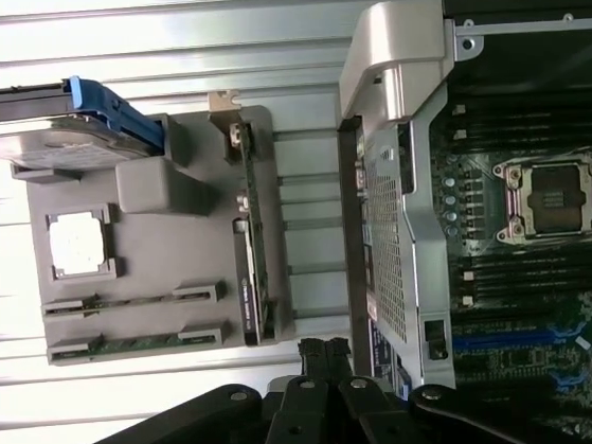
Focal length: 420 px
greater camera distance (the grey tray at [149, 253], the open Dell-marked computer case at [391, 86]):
The grey tray.
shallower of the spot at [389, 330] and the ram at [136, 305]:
The spot at [389, 330].
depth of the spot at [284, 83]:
37.2cm.
